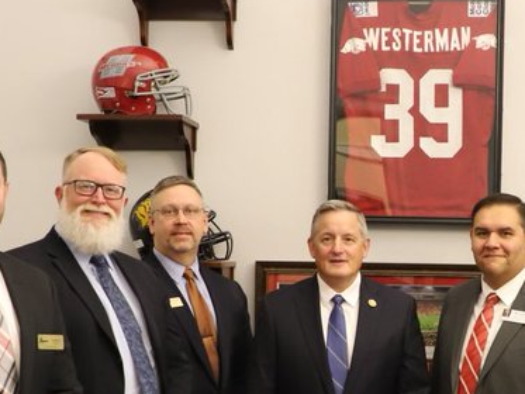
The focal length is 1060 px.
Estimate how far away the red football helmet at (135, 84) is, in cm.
380.5
